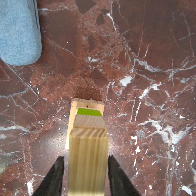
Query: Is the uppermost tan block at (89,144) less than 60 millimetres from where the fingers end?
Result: Yes
